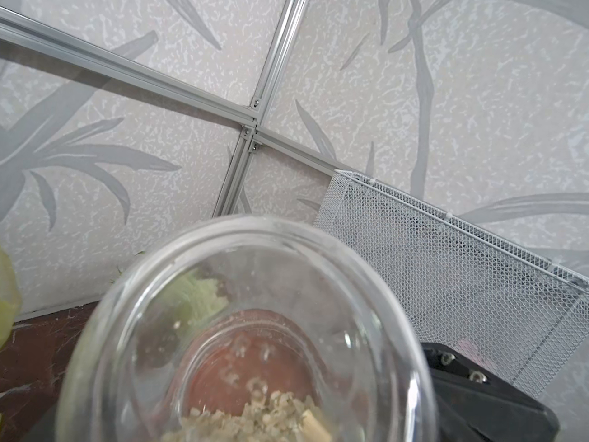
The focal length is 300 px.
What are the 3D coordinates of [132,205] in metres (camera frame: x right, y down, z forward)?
(-0.307, -0.027, 0.542)

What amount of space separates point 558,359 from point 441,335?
0.132 meters

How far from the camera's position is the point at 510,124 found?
1.629 feet

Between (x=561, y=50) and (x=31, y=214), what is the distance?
2.601ft

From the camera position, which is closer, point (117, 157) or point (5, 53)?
point (5, 53)

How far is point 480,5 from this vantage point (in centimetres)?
50.4

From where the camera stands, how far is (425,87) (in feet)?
1.787

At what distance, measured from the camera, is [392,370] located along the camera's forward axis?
6.5 centimetres

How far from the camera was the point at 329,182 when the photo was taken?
631 mm

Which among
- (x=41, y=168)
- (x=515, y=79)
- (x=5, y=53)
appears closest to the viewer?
(x=5, y=53)

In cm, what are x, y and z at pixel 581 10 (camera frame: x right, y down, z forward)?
(38.9, -27.1, 45.5)

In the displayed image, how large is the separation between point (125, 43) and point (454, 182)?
1.806 ft

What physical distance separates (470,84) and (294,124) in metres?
0.315

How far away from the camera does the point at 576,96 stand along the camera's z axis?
46.3 cm

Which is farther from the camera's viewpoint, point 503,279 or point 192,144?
point 192,144

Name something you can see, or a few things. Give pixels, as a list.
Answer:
- oatmeal (249, 432)

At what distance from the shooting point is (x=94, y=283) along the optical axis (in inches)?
21.39

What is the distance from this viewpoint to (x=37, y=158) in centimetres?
38.0
